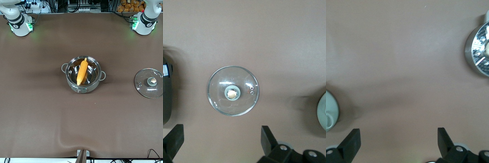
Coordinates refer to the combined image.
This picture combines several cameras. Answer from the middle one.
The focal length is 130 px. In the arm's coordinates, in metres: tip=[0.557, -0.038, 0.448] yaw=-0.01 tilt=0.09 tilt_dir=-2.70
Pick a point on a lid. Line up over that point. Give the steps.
Lid: at (233, 90)
Going straight down, the gripper lands at: (236, 84)
Gap right in the image: about -0.013 m
Gap up in the image: about -0.022 m
Image right, in the arm's axes = (cos(yaw), sin(yaw)) = (cos(-0.01), sin(-0.01)) = (1.000, -0.010)
Image up, in the arm's axes = (-sin(yaw), cos(yaw)) = (0.010, 1.000)
Move = gap right * image right + gap up * image up = -0.013 * (1.000, -0.010) + (-0.022) * (0.010, 1.000) = (-0.013, -0.022) m
New position = tip + move = (0.557, -0.038) + (-0.013, -0.022) = (0.544, -0.060) m
Length of the move = sqrt((-0.013)^2 + (-0.022)^2) = 0.026 m
Already lined up (within 0.02 m)? 0.026 >= 0.02, so no
